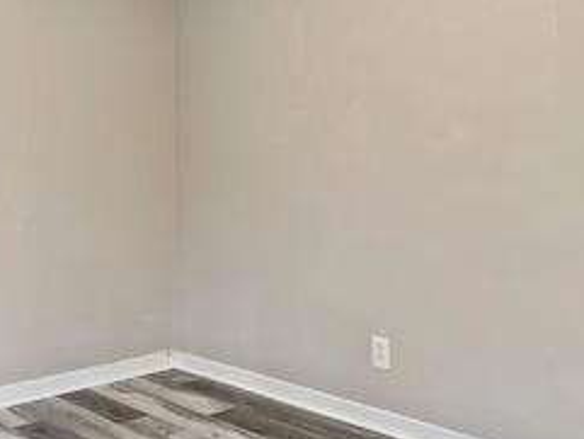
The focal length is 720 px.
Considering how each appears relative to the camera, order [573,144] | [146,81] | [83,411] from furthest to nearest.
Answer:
[146,81] → [83,411] → [573,144]

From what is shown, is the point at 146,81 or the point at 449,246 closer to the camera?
the point at 449,246

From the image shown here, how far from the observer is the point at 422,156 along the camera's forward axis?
118 inches

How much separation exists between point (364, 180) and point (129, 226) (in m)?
1.34

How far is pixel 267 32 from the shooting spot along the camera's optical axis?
352cm

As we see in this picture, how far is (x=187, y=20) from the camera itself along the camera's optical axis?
3900 mm

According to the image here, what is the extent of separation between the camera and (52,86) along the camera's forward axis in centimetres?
338

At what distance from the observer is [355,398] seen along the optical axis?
330 centimetres

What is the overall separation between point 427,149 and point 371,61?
0.46m

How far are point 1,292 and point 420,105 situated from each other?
6.72 ft

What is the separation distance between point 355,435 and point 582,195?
1.31 metres

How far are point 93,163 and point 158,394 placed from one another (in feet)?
3.93

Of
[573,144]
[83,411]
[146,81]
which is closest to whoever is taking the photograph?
[573,144]

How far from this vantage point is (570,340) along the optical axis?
106 inches

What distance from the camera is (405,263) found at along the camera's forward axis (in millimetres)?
3097

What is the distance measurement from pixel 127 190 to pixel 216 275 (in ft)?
2.16

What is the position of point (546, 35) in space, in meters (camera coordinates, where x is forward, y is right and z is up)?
(2.66, 0.87, 0.65)

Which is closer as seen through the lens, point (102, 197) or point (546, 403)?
point (546, 403)

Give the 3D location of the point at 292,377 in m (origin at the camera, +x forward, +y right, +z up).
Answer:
(3.53, -0.02, -0.74)

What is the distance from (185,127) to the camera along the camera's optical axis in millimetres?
3950

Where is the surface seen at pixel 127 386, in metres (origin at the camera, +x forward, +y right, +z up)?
(3.63, -0.85, -0.84)

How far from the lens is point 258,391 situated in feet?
12.0
